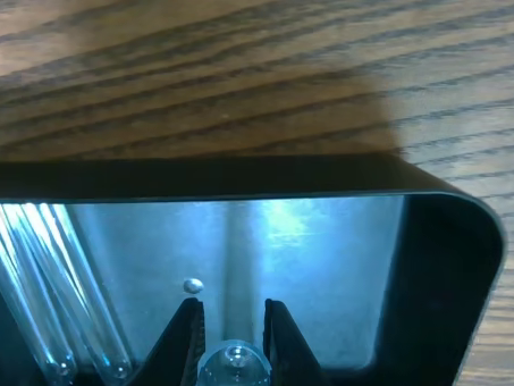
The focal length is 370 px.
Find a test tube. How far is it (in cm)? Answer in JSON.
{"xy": [0, 240], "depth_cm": 14.6}
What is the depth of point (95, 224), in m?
0.144
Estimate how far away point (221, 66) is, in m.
0.115
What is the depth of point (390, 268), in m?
0.147
